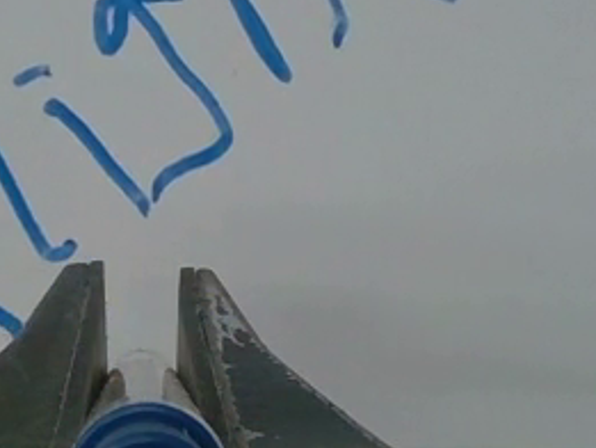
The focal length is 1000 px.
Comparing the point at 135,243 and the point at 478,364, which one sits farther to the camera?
the point at 478,364

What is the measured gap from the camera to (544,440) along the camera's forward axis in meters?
0.268

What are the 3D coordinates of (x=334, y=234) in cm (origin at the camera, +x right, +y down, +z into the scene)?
(0.8, 0.2, 24.9)

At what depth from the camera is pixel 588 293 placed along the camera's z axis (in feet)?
0.891

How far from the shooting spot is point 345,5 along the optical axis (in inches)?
9.71

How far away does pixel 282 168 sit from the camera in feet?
0.802

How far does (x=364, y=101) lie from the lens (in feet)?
0.820

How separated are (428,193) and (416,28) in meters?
0.041

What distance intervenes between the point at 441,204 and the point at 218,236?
0.192ft

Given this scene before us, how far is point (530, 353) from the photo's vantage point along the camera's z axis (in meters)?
0.267

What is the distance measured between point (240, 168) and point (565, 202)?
0.289 ft

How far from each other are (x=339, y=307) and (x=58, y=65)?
9.1 centimetres

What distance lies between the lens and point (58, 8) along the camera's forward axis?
0.741 ft

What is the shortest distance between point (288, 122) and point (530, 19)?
7.1 cm

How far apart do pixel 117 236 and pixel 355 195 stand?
60 millimetres

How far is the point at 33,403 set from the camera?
9.0 centimetres

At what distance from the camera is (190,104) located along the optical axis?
23.7 cm

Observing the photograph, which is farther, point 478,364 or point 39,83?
point 478,364

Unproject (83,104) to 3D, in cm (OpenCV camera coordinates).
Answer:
(-5.1, -2.8, 22.9)

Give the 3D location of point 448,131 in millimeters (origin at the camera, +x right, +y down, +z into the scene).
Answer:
(37, -24, 258)
